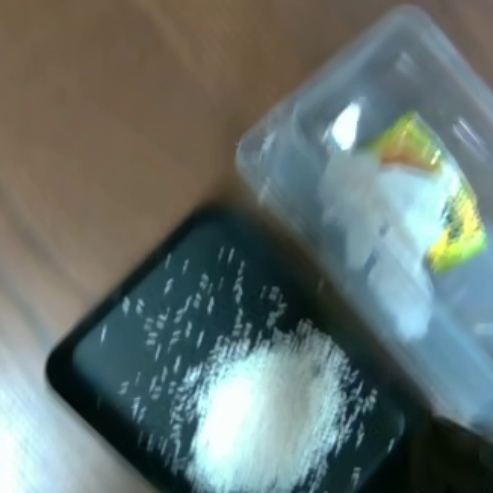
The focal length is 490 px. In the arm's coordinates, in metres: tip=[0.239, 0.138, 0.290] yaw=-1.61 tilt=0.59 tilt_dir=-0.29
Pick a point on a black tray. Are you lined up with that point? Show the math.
Black tray: at (114, 341)
Going straight down, the gripper lands at: (126, 356)
Error right in the image ≈ -0.009 m
Error up in the image ≈ 0.012 m
Image right, in the arm's axes = (cos(yaw), sin(yaw)) = (cos(-1.61), sin(-1.61)) = (-0.039, -0.999)
Image up, in the arm's axes = (-sin(yaw), cos(yaw)) = (0.999, -0.039)
Move = error right × image right + error up × image up = -0.009 × (-0.039, -0.999) + 0.012 × (0.999, -0.039) = (0.012, 0.009) m
Goal = tip + move = (0.239, 0.138) + (0.012, 0.009) = (0.251, 0.147) m
Distance to move = √(0.012² + 0.009²) = 0.015 m
Lined up (within 0.02 m)? 0.015 < 0.02, so yes
